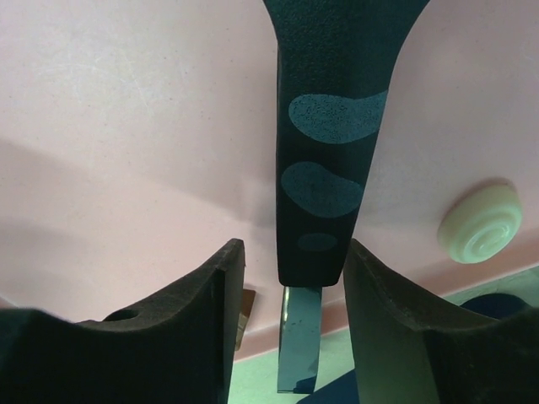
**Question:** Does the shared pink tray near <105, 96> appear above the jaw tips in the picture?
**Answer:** Yes.

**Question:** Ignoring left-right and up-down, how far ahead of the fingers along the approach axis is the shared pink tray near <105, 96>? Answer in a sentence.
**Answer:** The axial distance from the jaws to the shared pink tray near <105, 96> is 28 mm.

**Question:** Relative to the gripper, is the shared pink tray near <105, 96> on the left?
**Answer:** yes

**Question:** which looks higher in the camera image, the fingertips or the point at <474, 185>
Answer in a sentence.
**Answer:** In the camera image, the point at <474, 185> appears higher than the fingertips.

